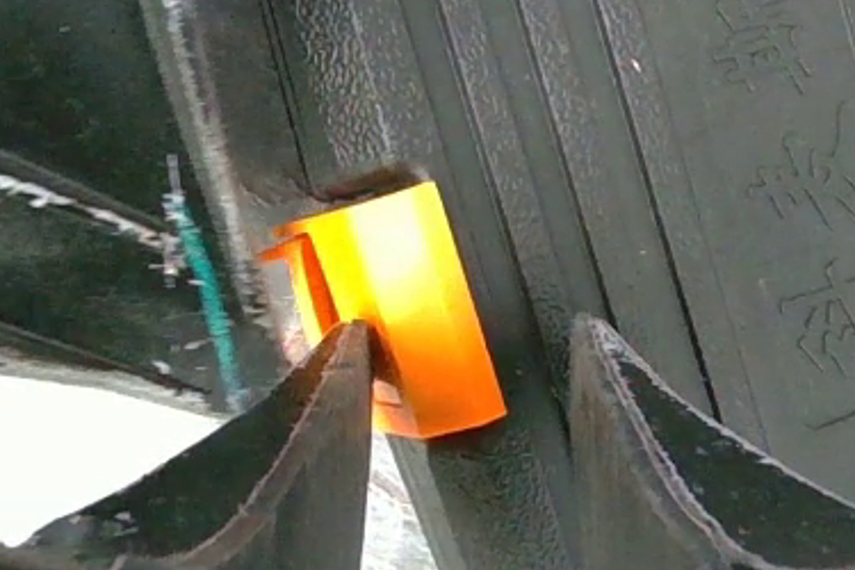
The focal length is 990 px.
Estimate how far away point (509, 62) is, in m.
0.156
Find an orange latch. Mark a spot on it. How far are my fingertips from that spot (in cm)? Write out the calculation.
Where the fingertips would meet: at (473, 341), depth: about 14.9 cm
Orange latch: at (368, 256), depth: about 14.8 cm
Forward = object depth - fingertip depth = 14.8 - 14.9 = -0.1 cm
Right of the fingertips: about -1.6 cm
Down from the fingertips: about -1.3 cm
Straight-line distance = sqrt(forward^2 + right^2 + down^2) = sqrt((-0.1)^2 + (-1.6)^2 + (-1.3)^2) = 2.1 cm
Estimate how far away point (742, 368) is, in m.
0.167
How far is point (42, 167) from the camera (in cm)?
12.9
